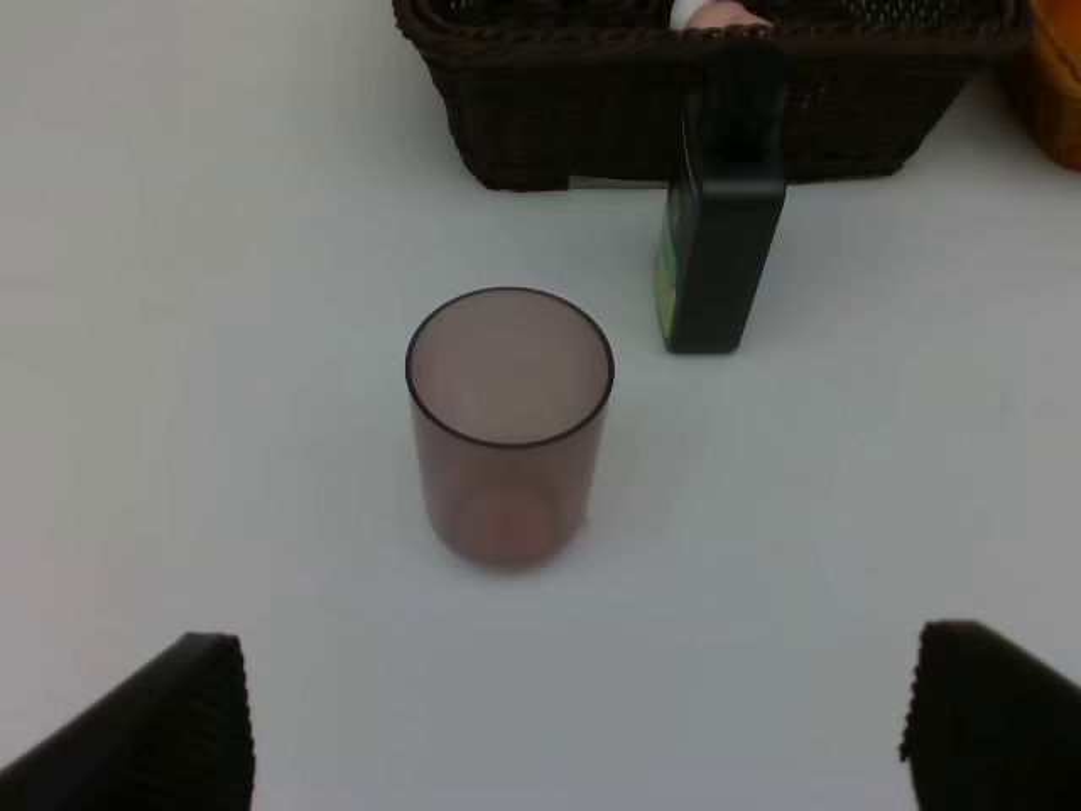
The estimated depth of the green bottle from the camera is 405 mm.
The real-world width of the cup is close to 66 mm.
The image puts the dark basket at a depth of 481 mm.
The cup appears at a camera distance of 411 mm.
